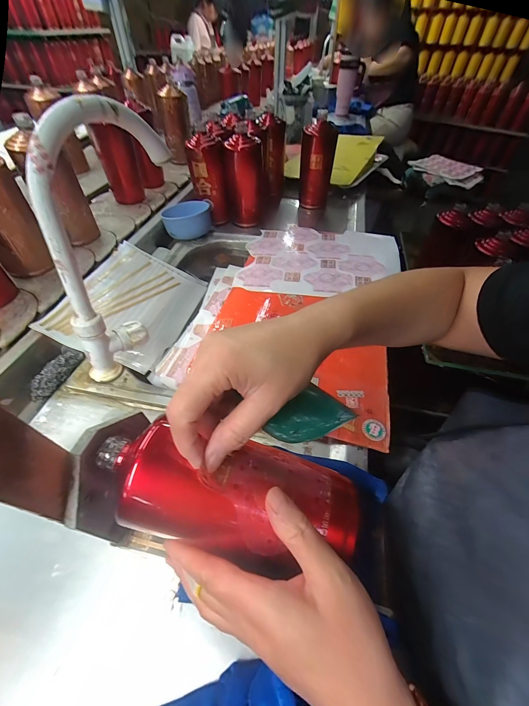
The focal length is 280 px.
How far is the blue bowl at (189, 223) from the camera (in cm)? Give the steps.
Opposite edges: (161, 219), (211, 219)
Actual size ≈ 11.6 cm
Size in pixels = 211 − 161 = 50 px
Distance from the camera = focal length × actual size / size in pixels = 280 × 11.6 / 50 = 65.0 cm
